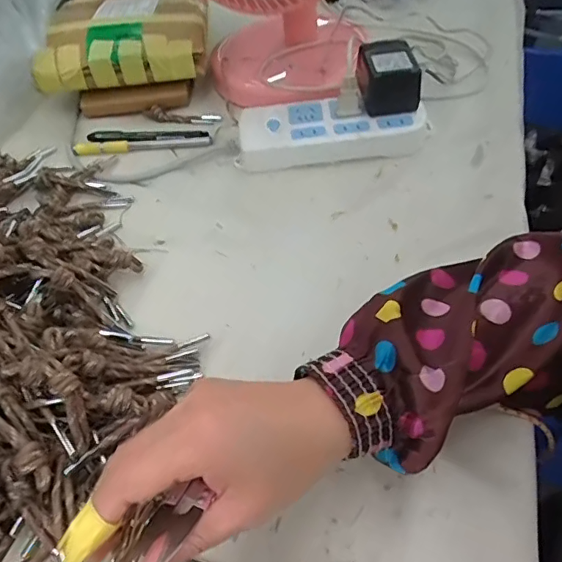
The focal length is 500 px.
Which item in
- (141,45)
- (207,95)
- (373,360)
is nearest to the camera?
(373,360)

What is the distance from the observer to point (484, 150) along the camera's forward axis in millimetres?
476

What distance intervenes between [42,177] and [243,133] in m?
0.200

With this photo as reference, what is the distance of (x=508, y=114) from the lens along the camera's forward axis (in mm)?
552

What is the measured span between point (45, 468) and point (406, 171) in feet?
1.243

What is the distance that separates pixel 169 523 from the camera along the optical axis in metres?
0.223

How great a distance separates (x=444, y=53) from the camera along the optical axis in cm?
64.2

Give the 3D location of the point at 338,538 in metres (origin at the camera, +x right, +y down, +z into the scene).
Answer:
(0.033, 0.149, 0.288)

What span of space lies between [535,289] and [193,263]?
267mm

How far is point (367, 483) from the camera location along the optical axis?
0.307 m

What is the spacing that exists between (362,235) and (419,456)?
0.734ft

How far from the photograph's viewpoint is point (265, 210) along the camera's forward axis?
46.1 cm

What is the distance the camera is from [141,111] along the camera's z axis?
56.7 centimetres

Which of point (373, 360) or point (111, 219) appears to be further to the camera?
point (111, 219)

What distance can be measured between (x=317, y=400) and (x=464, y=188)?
28.6cm

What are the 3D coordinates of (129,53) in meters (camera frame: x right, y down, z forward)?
(-0.162, -0.243, 0.531)

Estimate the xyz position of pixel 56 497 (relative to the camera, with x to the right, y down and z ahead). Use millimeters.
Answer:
(-133, 128, 294)

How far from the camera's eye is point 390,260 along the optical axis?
410mm

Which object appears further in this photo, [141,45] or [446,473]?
[141,45]

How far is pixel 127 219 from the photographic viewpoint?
469mm

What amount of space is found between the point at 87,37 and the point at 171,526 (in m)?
0.544

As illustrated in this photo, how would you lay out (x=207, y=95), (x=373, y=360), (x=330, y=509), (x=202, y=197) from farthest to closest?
1. (x=207, y=95)
2. (x=202, y=197)
3. (x=330, y=509)
4. (x=373, y=360)

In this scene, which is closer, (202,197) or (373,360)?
(373,360)
